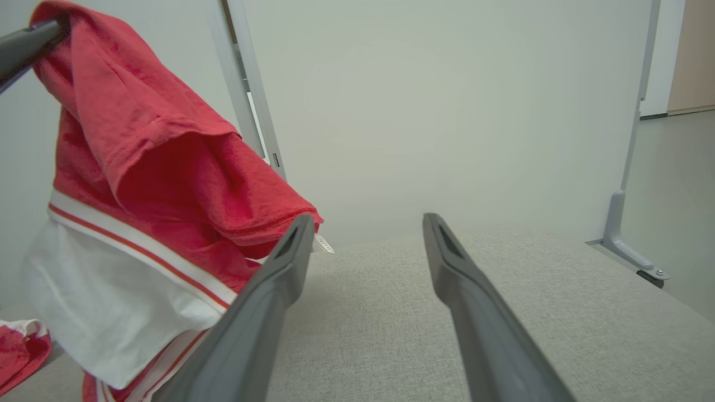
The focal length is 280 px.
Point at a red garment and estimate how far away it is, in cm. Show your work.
Location: (140, 180)
Endpoints: (74, 224), (198, 96)
Size in the image = sqrt((198 - 74)**2 + (224 - 96)**2) = 178 px
Real size ~ 12.2 cm
Distance from the camera = focal length * real size / size in the image = 280 * 12.2 / 178 = 19.2 cm
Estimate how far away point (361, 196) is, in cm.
75.4
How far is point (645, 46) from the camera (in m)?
0.654
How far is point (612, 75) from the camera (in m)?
0.677
